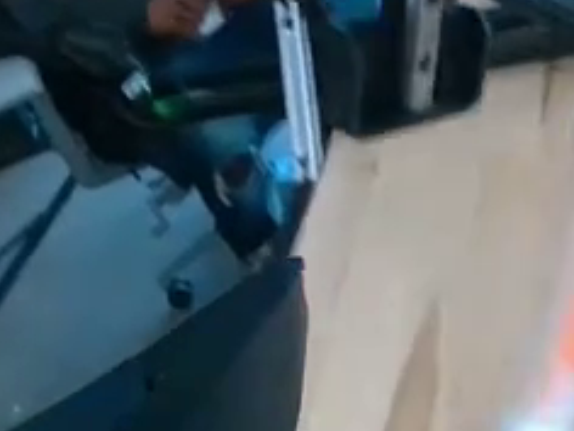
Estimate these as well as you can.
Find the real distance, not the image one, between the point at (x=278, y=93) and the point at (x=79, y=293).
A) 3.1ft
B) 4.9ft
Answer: B)
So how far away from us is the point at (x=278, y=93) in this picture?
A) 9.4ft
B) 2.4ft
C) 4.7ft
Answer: B)
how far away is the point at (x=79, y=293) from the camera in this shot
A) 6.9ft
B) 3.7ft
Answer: A)
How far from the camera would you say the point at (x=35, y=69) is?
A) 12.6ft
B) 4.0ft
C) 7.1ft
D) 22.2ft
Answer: B)
